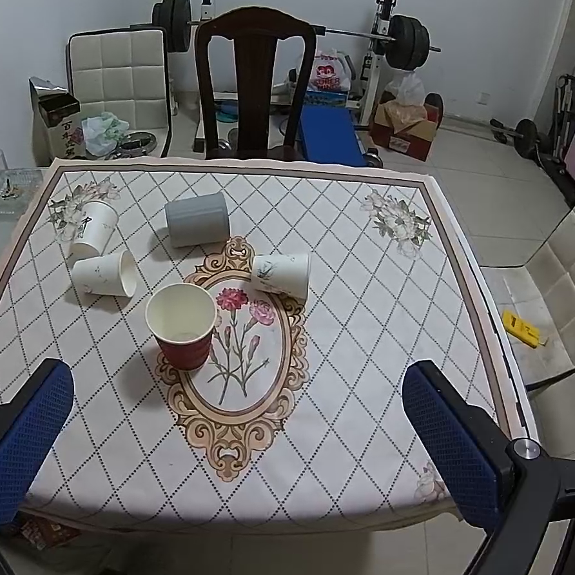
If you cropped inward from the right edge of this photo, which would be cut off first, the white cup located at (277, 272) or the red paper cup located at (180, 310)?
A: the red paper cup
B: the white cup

B

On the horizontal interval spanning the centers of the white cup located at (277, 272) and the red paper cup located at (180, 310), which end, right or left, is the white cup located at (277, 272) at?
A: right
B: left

A

